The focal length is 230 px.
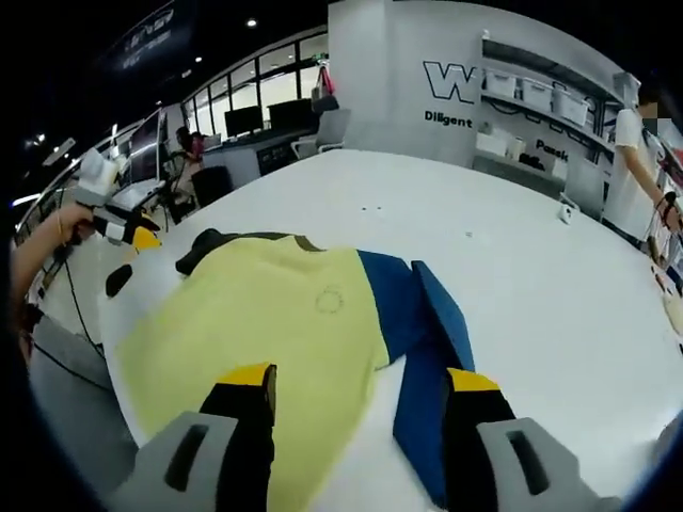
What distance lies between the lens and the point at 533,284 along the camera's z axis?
29.4 cm

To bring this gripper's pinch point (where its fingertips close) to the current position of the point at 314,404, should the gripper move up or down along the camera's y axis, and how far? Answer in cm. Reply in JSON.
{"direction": "down", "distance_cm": 7.6}

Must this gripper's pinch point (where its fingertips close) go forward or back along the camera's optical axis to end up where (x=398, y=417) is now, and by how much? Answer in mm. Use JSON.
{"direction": "forward", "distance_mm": 43}

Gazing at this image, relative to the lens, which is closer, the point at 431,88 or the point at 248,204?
the point at 248,204

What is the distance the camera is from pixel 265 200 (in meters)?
0.560

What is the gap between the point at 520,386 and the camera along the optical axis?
0.176 meters

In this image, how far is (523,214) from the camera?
49.3cm

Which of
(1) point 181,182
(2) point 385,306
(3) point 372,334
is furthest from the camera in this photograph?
(1) point 181,182

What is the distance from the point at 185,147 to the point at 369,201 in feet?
10.344

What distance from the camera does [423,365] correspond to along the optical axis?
20.9 cm

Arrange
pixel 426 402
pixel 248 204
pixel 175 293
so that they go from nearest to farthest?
1. pixel 426 402
2. pixel 175 293
3. pixel 248 204

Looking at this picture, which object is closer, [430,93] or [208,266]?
[208,266]

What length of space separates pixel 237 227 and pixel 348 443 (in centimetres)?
46.2

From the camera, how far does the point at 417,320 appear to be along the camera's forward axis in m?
0.244

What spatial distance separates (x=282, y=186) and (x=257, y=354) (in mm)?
551

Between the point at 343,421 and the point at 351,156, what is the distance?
974 millimetres

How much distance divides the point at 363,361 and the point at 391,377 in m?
0.033

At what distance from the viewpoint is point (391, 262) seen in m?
0.315

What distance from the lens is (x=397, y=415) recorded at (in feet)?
0.569

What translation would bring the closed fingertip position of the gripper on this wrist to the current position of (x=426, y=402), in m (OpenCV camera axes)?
(0.056, 0.073, 0.051)

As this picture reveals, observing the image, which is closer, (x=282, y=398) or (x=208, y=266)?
(x=282, y=398)

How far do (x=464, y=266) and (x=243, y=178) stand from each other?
2333 millimetres

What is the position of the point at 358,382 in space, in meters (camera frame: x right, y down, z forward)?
(0.003, 0.113, 0.201)

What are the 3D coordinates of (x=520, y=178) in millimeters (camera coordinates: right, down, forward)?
(1541, -829, 1561)

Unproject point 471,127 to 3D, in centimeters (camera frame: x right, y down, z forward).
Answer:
(124.5, -150.3, 183.3)

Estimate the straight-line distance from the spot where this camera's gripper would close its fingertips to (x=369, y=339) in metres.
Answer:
0.109

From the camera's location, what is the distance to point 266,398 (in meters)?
0.074
